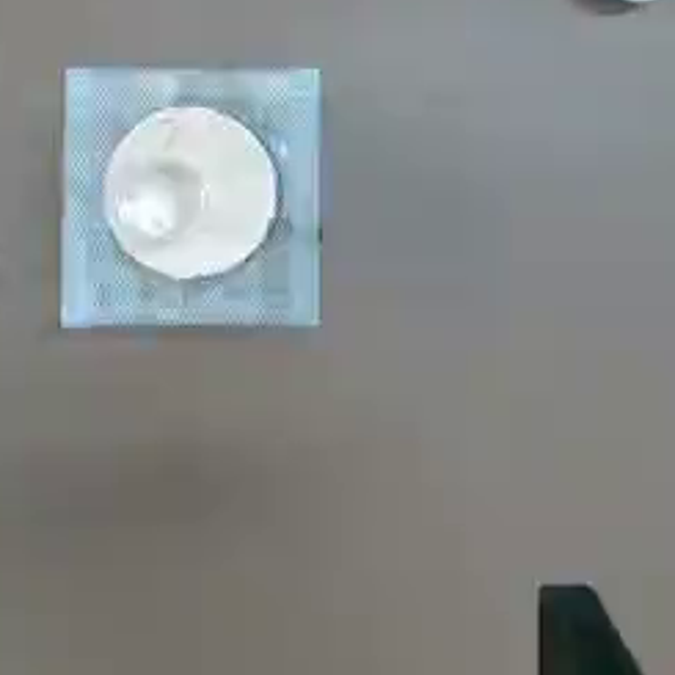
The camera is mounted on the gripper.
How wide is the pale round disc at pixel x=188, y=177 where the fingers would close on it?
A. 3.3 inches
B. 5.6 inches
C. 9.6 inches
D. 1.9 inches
A.

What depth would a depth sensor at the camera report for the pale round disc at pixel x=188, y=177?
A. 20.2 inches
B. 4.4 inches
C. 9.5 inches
A.

